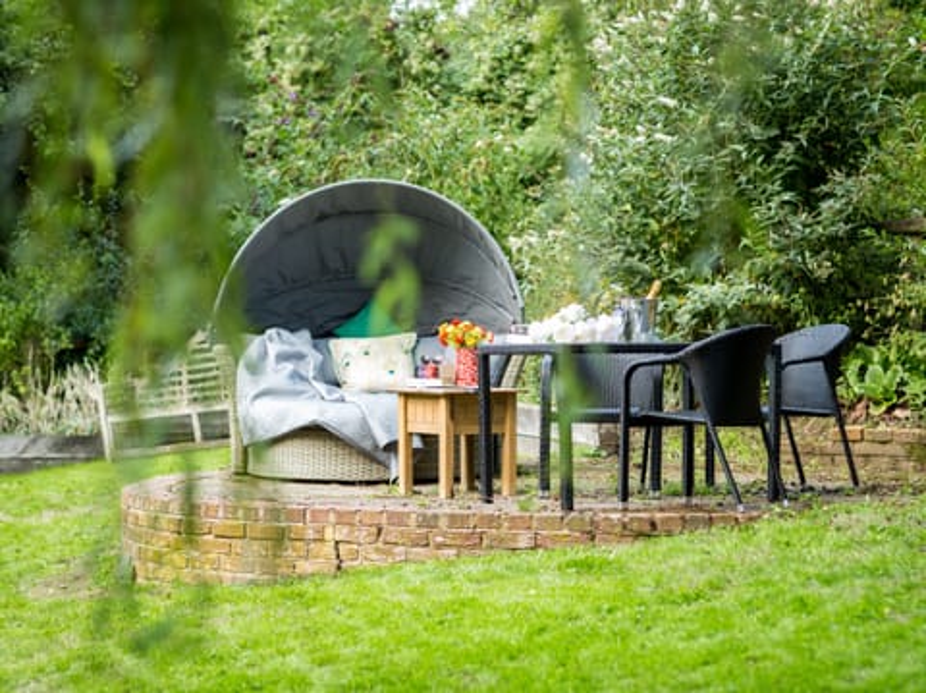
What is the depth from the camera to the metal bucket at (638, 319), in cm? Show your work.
Edge pixels: (639, 298), (639, 341)
Real size across the view ≈ 19.1 cm
Size in pixels = 341 − 298 = 43 px
Focal length ≈ 2900 px
Distance = focal length × real size ÷ size in pixels = 2900 × 19.1 ÷ 43 = 1288.1 cm
